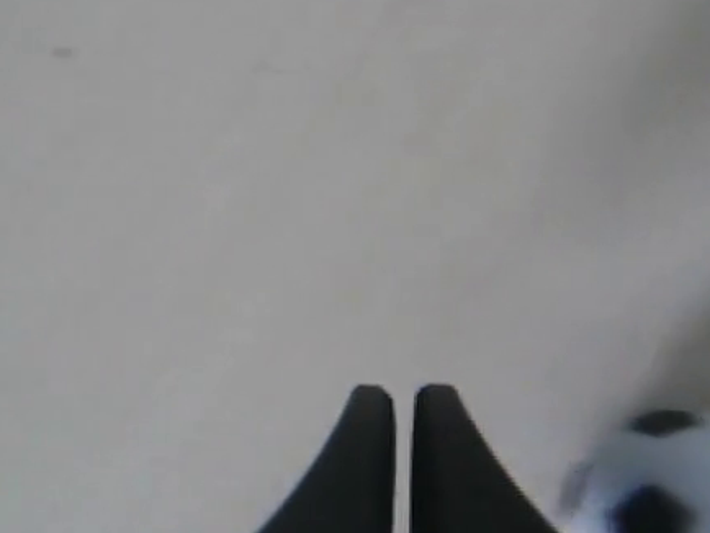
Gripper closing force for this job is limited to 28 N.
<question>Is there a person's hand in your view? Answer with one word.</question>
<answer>No</answer>
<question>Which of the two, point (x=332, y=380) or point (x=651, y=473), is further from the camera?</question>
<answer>Point (x=332, y=380).</answer>
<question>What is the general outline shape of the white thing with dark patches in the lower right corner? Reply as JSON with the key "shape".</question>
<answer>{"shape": "rounded"}</answer>
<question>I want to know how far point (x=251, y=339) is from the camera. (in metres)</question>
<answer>0.152 m.</answer>
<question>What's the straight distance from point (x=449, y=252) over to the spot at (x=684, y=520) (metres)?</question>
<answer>0.057 m.</answer>
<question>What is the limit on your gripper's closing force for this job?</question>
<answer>My gripper's closing force is limited to 28 N.</answer>
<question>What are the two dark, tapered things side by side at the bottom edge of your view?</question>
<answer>They are the fingers of my gripper.</answer>
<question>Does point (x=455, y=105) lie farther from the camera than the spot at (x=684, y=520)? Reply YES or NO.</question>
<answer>YES.</answer>
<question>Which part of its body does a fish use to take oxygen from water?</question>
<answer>A fish uses its gills to take oxygen from water.</answer>
